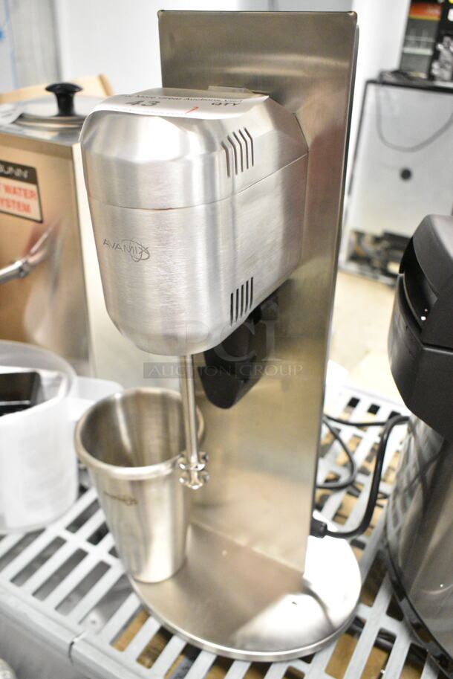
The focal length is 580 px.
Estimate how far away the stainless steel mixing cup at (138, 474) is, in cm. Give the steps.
Edge pixels: (128, 390), (148, 584)
True size ~ 18.7 cm
Apparent size = sqrt((148 - 128)**2 + (584 - 390)**2) = 195 px
Depth = focal length * true size / apparent size = 580 * 18.7 / 195 = 55.6 cm
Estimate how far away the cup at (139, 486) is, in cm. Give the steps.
Edge pixels: (129, 390), (140, 582)
True size ~ 18.5 cm
Apparent size = sqrt((140 - 129)**2 + (582 - 390)**2) = 192 px
Depth = focal length * true size / apparent size = 580 * 18.5 / 192 = 55.9 cm
